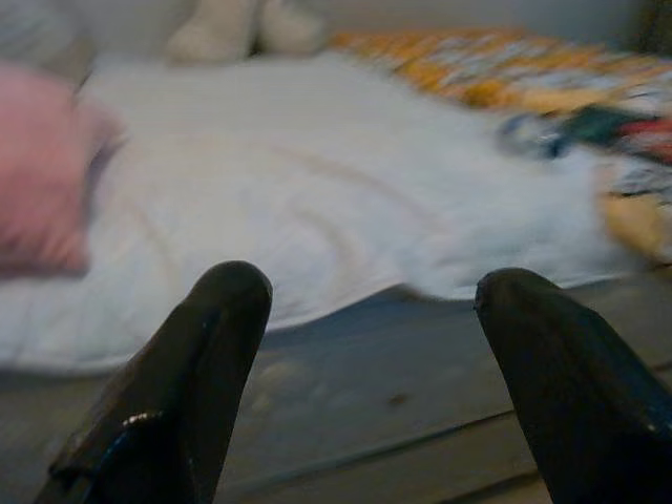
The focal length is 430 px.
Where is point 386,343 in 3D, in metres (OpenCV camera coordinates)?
(0.051, 0.101, 0.475)

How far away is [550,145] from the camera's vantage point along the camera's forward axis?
64.1 cm

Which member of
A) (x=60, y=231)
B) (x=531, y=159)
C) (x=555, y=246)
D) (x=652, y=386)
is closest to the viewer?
(x=652, y=386)

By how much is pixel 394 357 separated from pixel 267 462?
0.210m

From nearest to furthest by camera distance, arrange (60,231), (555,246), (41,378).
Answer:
(41,378) < (60,231) < (555,246)

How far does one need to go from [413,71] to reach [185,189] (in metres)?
0.795

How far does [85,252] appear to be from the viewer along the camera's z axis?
0.448 m

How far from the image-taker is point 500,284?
98mm

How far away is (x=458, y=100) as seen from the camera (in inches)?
35.74

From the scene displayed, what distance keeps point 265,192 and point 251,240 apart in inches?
4.57

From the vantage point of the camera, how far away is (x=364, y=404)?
0.523 metres

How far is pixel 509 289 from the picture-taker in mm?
93

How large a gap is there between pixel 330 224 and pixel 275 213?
71 millimetres

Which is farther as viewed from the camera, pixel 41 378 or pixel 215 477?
pixel 41 378

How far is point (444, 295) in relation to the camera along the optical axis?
0.478 metres

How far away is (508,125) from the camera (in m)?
0.698

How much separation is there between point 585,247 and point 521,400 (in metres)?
0.541

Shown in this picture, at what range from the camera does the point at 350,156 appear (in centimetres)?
69.2

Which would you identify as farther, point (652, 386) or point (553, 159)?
point (553, 159)

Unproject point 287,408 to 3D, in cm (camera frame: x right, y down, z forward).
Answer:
(-6.1, 17.8, 48.6)

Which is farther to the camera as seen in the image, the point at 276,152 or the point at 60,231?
the point at 276,152

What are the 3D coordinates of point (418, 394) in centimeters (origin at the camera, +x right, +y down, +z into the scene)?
(9.8, 18.0, 54.5)

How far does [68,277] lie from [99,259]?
0.111 feet
